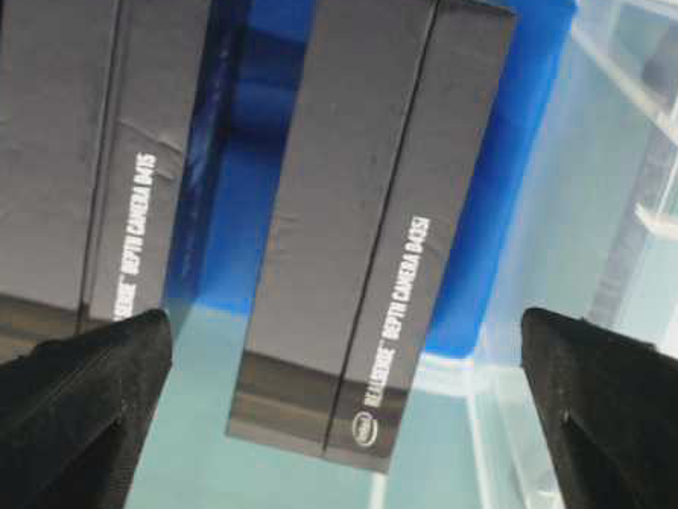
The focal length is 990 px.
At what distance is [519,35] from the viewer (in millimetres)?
337

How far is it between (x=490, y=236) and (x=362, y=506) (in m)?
0.116

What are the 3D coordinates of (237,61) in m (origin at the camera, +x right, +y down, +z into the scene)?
(-0.035, -0.067, 0.348)

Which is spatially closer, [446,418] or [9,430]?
[9,430]

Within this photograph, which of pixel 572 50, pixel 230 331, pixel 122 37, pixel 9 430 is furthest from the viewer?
pixel 230 331

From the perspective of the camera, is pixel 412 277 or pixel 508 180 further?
pixel 508 180

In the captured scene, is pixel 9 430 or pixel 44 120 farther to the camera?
pixel 44 120

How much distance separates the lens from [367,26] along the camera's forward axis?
261mm

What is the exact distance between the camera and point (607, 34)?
0.295 m

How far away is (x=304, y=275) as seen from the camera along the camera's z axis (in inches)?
11.25

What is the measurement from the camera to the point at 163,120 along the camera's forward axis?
10.81 inches

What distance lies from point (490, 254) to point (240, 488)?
129mm

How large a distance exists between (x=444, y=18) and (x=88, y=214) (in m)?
0.114

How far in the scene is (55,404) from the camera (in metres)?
0.113

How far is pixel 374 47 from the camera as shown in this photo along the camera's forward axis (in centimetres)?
26.3

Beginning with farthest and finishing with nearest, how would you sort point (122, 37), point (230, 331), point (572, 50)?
point (230, 331) → point (572, 50) → point (122, 37)

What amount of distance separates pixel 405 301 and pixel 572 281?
4.9 centimetres

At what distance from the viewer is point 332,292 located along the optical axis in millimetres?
287

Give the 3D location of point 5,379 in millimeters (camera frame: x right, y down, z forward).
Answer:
(-39, 14, 114)

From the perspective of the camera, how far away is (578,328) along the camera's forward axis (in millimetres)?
138

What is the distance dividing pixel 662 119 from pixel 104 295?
0.536ft

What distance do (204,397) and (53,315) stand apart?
7.1 centimetres

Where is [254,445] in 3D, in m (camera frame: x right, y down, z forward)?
(-0.028, 0.064, 0.329)
